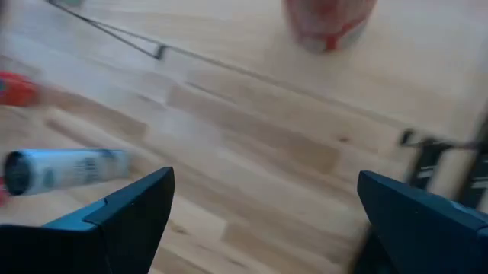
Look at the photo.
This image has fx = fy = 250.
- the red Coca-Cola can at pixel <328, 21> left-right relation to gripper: right
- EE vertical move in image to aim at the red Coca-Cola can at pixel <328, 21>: up
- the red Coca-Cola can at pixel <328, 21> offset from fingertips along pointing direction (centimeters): 7.3
